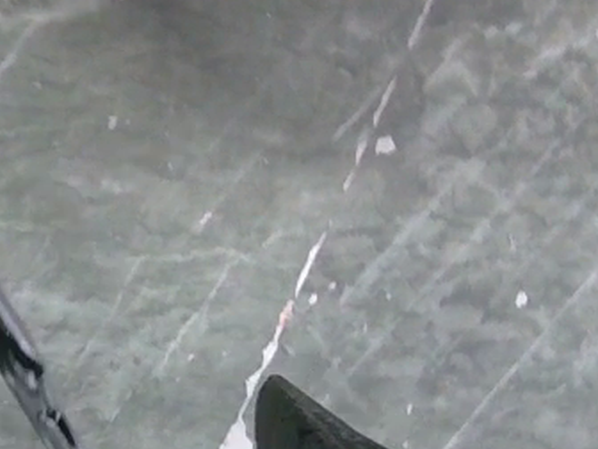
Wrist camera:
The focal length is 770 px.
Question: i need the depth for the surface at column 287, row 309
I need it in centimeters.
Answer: Looks like 28.6 centimeters.

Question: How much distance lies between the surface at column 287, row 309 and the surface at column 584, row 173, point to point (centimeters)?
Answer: Looks like 14.9 centimeters.

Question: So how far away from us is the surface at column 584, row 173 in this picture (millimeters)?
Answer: 357 millimeters or so.

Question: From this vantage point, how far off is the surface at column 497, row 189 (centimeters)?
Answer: Close to 33.0 centimeters.

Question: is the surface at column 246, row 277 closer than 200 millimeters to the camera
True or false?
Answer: False.

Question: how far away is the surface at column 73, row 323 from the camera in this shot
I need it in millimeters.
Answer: Estimated at 237 millimeters.

